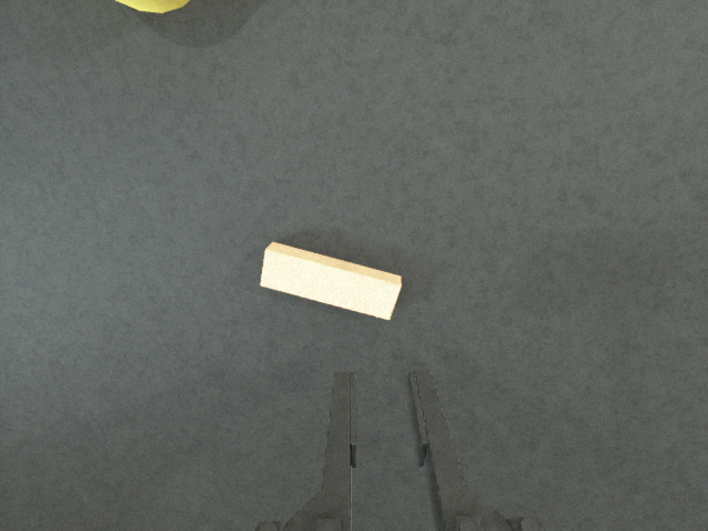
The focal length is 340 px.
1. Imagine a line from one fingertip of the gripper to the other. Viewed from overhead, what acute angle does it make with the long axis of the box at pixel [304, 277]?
15°
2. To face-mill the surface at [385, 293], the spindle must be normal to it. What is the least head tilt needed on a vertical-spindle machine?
0°
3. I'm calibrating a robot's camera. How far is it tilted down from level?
66°
